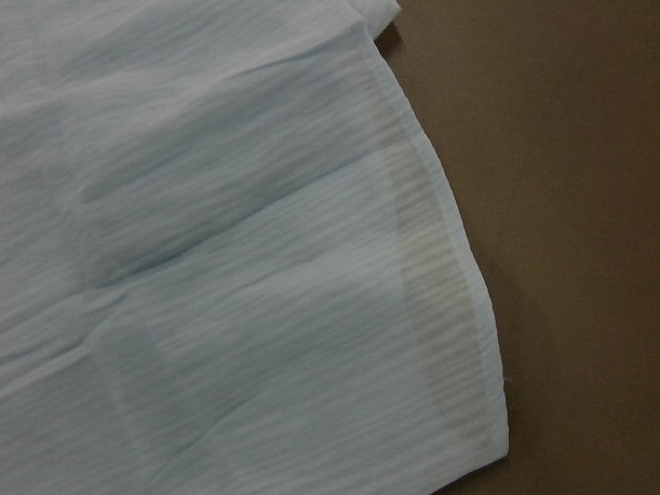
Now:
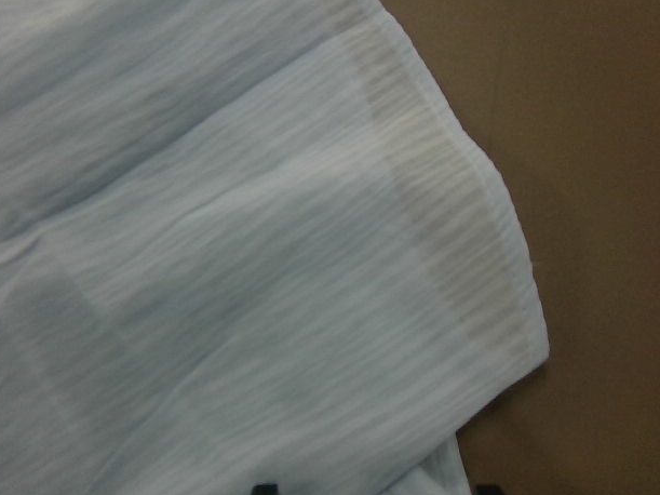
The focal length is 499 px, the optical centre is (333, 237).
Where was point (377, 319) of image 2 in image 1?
[375, 400]
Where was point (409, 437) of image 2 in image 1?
out of view
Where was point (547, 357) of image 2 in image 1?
[505, 455]
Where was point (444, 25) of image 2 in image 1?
[470, 155]
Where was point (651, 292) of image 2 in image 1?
[603, 416]
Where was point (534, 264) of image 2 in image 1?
[506, 379]
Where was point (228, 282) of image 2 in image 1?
[264, 351]
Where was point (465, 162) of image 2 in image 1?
[465, 284]
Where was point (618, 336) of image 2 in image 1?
[568, 448]
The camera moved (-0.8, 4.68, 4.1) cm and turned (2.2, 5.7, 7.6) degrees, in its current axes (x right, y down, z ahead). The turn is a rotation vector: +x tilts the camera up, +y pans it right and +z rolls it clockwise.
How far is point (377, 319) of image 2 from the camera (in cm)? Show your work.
In image 1: (375, 400)
Lens distortion: small
Corrected for the turn = (375, 400) rotated by (-2.2, -5.7, -7.6) degrees = (348, 417)
Disparity in y = 417 - 319 = 98 px
Pixels from centre = 417 - 237 = 180 px
Depth = (focal length * move down - pixels from centre * move ahead) / disparity = (499 * 4.68 - 180 * 4.1) / 98 = (2335.32 - 738) / 98 = 1597.32 / 98 = 16.3 cm
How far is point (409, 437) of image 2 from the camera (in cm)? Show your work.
In image 1: out of view, so can't triangulate
Depth by eye ~ 15.3 cm
